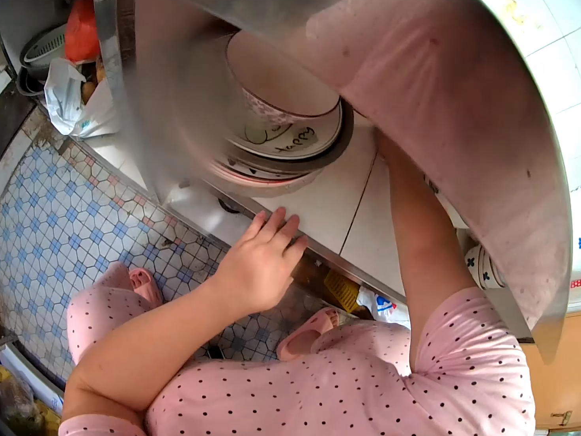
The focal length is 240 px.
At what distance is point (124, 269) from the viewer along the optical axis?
0.409 m

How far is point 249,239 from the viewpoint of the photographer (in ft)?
1.000

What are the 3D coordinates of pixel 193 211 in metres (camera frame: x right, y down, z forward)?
(-0.257, -0.015, 0.609)

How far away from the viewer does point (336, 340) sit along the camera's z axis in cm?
50.3

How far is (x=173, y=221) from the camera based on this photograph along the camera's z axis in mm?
693

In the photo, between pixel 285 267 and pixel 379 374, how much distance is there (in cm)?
17.3

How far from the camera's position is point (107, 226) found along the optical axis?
0.595 meters

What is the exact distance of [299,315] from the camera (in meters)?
0.800

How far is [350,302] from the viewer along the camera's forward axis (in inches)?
23.35

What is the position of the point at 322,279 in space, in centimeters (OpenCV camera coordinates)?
(7.6, 14.6, 56.7)

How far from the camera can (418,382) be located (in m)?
0.157

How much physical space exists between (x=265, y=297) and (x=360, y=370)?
13.9 cm

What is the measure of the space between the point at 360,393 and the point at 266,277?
16.5 cm

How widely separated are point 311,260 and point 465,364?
41.6cm

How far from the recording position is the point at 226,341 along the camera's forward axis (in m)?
0.673

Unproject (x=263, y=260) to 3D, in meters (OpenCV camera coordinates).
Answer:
(-0.031, 0.049, 0.280)
